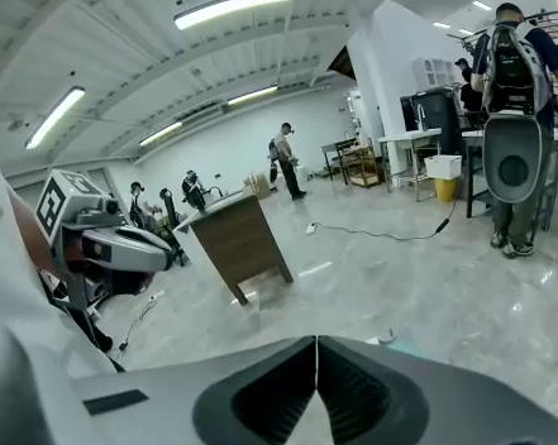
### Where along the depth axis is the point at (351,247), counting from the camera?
1.60 m

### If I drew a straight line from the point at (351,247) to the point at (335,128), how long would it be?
4.81 m

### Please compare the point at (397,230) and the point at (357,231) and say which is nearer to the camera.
The point at (397,230)

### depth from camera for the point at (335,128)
5.23 m

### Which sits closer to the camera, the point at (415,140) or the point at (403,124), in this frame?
The point at (415,140)

